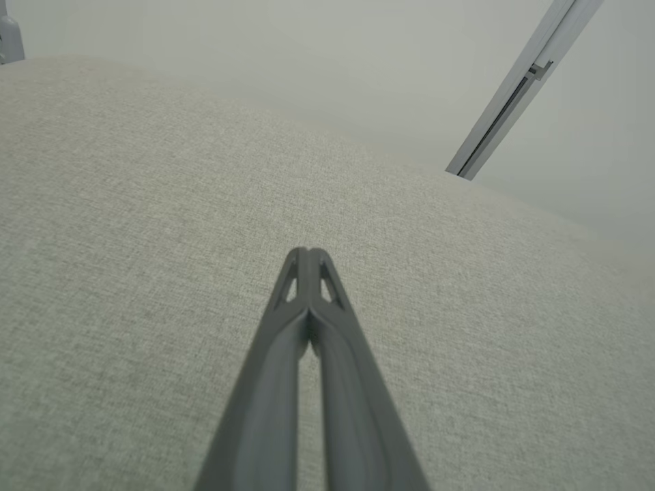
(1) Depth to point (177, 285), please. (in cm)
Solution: 16.7 centimetres
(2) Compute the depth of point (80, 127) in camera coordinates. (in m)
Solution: 0.237 metres
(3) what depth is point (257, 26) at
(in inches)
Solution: 23.1 inches
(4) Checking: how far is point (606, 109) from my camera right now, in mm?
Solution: 602 millimetres
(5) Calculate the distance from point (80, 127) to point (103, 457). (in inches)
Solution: 9.1 inches
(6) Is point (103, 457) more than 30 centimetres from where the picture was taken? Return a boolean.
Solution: False
